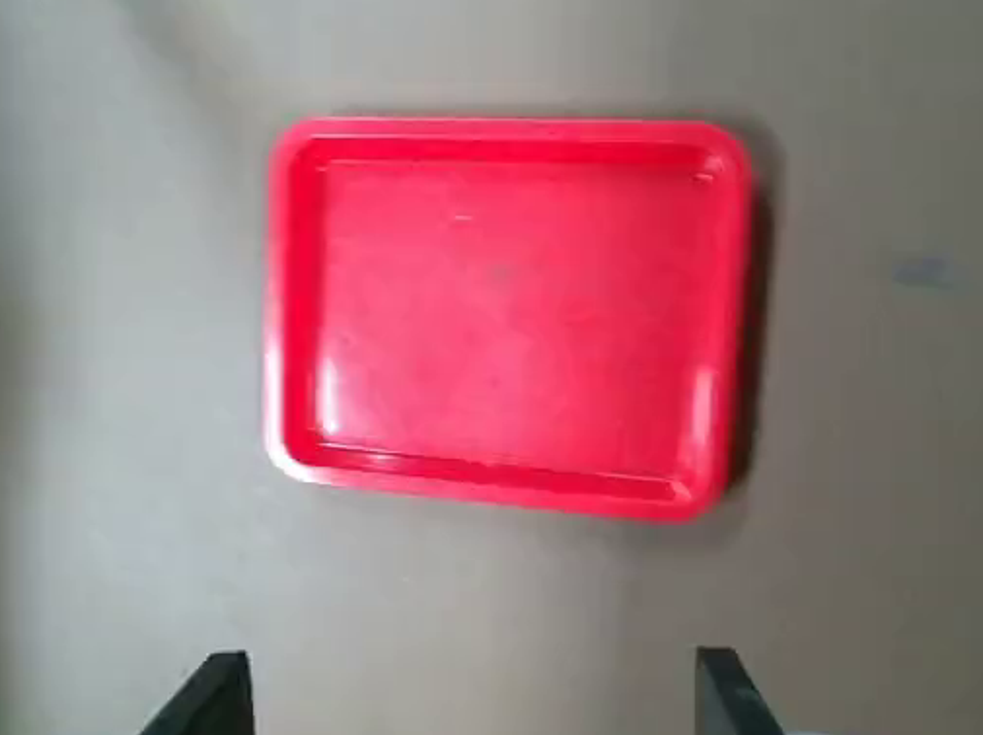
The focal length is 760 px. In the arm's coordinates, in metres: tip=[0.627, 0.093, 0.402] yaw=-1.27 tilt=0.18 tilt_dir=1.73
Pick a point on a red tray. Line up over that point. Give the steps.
Red tray: at (509, 312)
Spot straight below the gripper: (609, 419)
Error right in the picture ≈ -0.072 m
Error up in the picture ≈ 0.078 m
Picture right, in the arm's axes = (cos(yaw), sin(yaw)) = (cos(-1.27), sin(-1.27)) = (0.296, -0.955)
Picture up, in the arm's axes = (-sin(yaw), cos(yaw)) = (0.955, 0.296)
Move = error right * picture right + error up * picture up = -0.072 * (0.296, -0.955) + 0.078 * (0.955, 0.296) = (0.053, 0.092) m
New position = tip + move = (0.627, 0.093) + (0.053, 0.092) = (0.680, 0.185) m
Distance to move = sqrt(0.053^2 + 0.092^2) = 0.106 m
Lined up before the move (within 0.02 m)? 0.106 >= 0.02, so no
